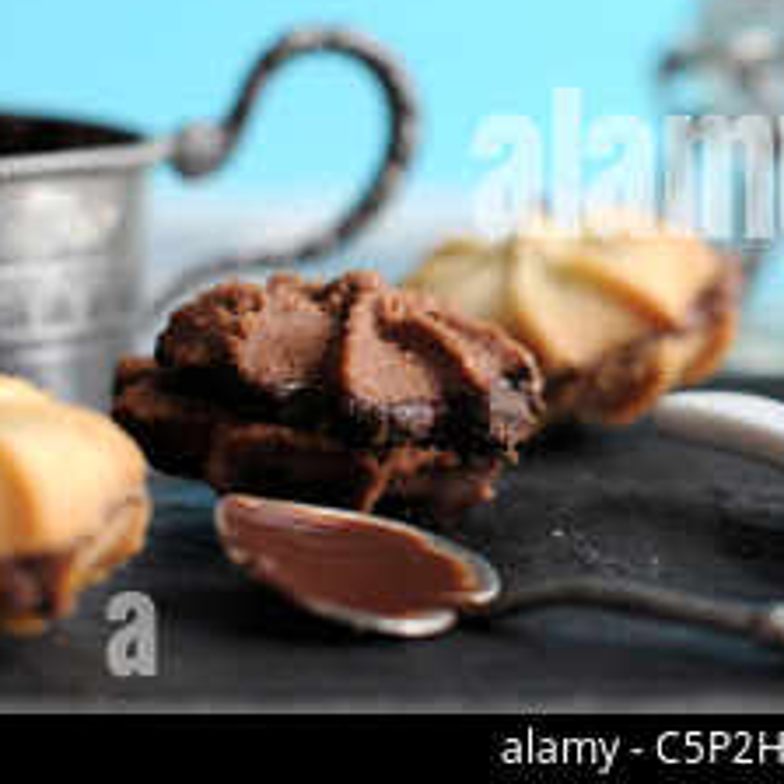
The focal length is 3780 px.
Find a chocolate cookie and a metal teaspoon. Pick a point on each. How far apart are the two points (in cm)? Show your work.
Chocolate cookie: at (334, 397), depth: about 41.4 cm
Metal teaspoon: at (467, 589), depth: about 39.5 cm
Difference across the image: about 2.5 cm
Depth difference = 41.4 - 39.5 = 1.9 cm
Straight-line distance = sqrt(difference across the image^2 + depth difference^2) = sqrt(2.5^2 + 1.9^2) = 3.1 cm
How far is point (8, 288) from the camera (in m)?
0.495
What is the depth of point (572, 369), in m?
0.470
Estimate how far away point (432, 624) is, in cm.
38.6
